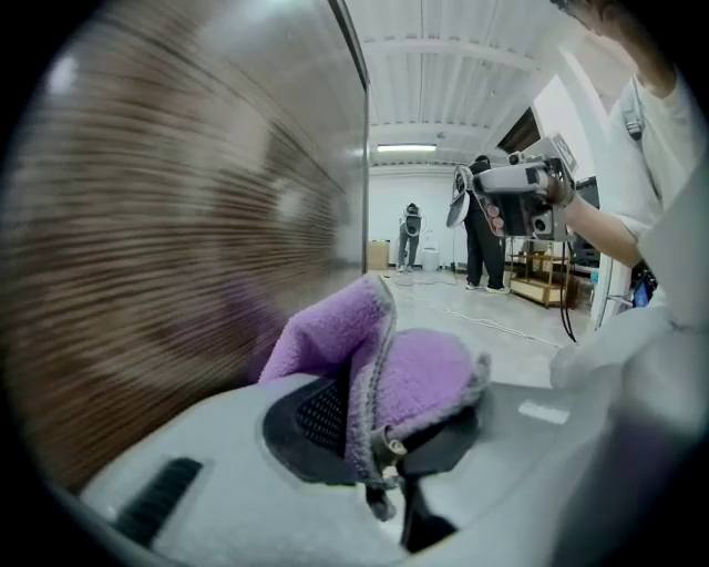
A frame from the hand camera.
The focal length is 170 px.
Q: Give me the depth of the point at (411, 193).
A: Roughly 158.3 inches.
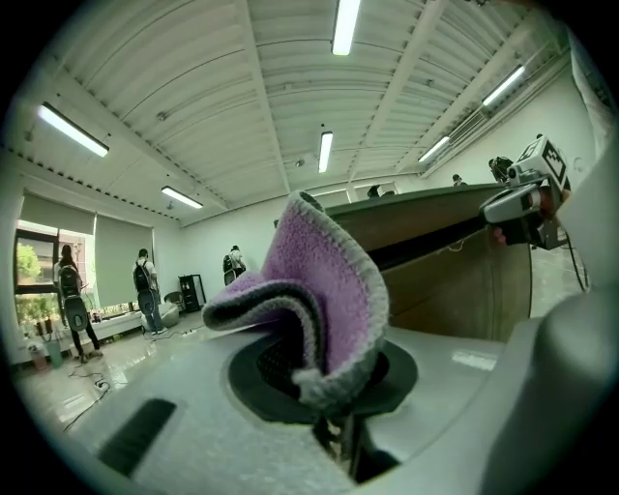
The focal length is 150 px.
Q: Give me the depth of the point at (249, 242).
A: Roughly 156.7 inches.
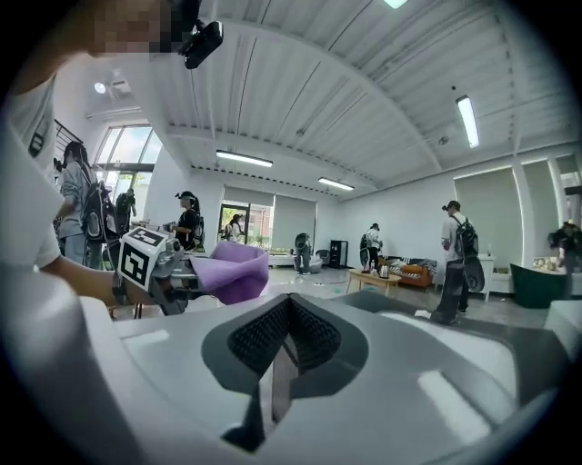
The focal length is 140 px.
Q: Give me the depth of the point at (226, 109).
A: Roughly 66.2 inches.
